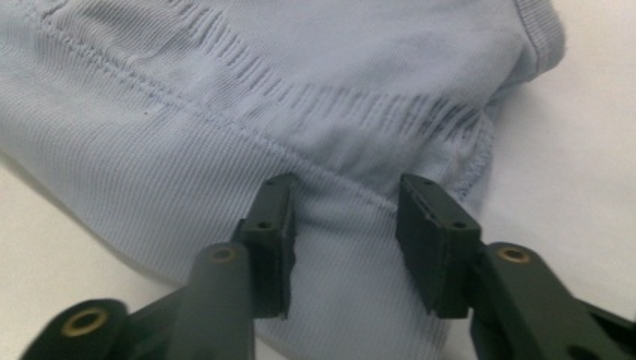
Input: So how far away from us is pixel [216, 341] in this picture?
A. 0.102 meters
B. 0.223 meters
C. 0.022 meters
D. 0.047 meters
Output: D
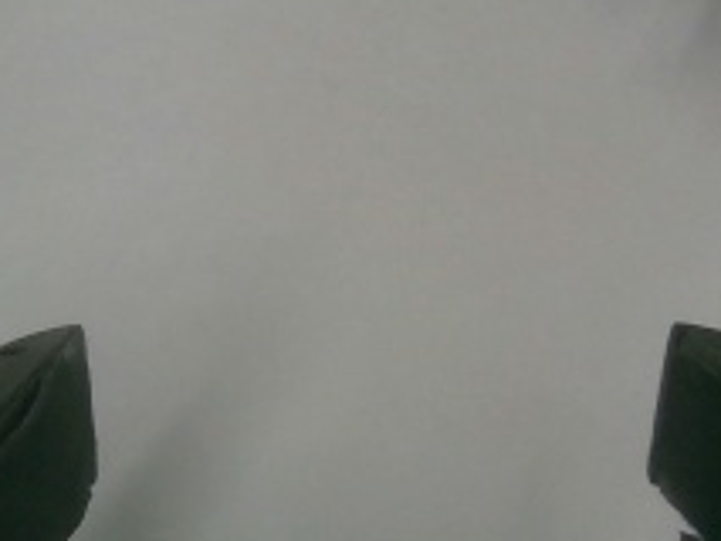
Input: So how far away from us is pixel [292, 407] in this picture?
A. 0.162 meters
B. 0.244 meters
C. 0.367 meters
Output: A
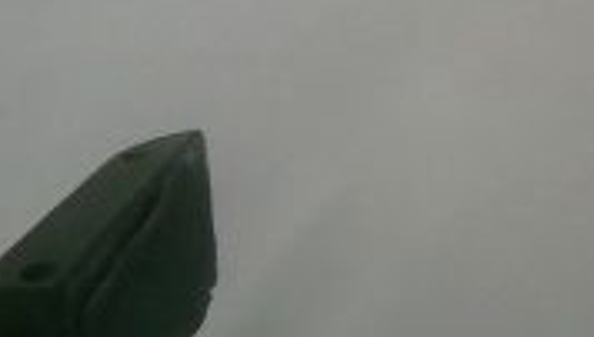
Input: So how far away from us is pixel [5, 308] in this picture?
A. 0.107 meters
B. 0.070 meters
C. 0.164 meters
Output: B
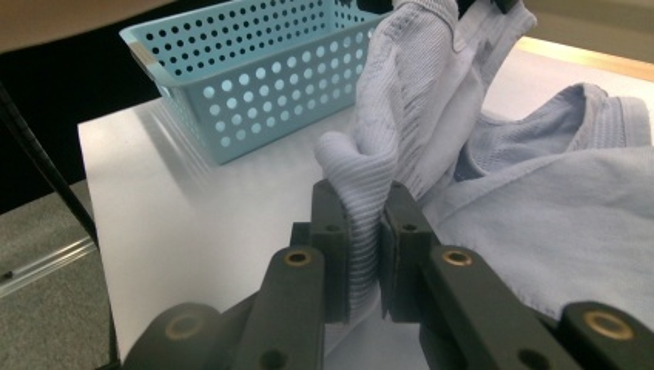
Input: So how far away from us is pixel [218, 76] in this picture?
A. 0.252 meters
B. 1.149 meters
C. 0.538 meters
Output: A
